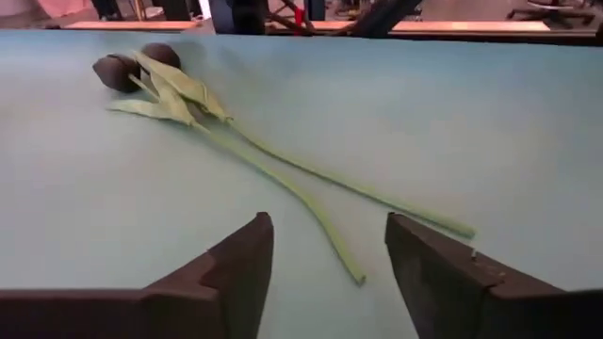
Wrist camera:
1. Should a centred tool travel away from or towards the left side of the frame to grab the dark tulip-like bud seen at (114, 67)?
towards
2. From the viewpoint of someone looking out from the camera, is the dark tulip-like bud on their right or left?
left
